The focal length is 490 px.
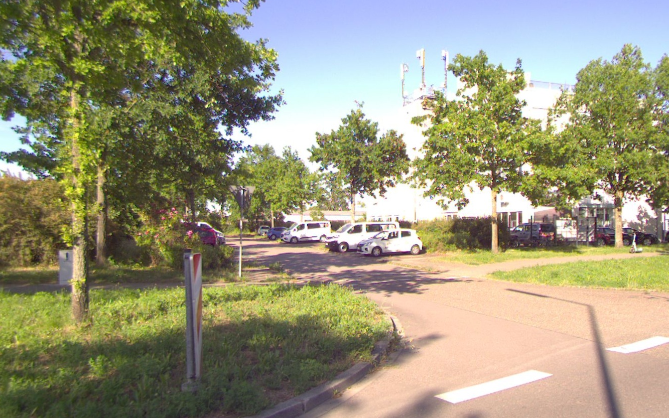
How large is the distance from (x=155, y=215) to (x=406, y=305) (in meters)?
11.4

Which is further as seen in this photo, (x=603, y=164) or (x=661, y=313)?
(x=603, y=164)

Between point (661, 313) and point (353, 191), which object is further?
point (353, 191)

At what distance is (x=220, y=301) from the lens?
8.41 metres

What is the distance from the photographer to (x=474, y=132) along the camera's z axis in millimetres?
23016

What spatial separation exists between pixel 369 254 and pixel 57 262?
57.3 feet

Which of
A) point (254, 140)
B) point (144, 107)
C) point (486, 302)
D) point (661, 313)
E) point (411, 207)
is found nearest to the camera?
point (661, 313)

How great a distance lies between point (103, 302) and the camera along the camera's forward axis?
314 inches

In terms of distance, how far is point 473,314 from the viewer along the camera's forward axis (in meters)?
8.68

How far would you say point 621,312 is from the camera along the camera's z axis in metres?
8.74

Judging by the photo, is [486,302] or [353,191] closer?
[486,302]

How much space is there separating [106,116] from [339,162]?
23966 millimetres

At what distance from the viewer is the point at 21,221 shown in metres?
14.0

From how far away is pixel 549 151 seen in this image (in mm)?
22435

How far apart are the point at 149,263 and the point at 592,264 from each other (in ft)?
49.4

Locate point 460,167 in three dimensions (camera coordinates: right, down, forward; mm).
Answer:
(5659, -1759, 22142)

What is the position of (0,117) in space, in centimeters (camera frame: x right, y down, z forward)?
(-1085, -287, 1616)

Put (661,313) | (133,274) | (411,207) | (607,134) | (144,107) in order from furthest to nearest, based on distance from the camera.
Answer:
(411,207)
(607,134)
(133,274)
(144,107)
(661,313)

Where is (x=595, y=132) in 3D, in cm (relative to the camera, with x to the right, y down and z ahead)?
(1566, -440, 2965)

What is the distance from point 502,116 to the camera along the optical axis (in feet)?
84.4

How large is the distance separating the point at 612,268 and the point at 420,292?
9072 millimetres

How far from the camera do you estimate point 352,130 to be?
3533cm

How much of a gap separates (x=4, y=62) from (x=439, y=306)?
7800mm
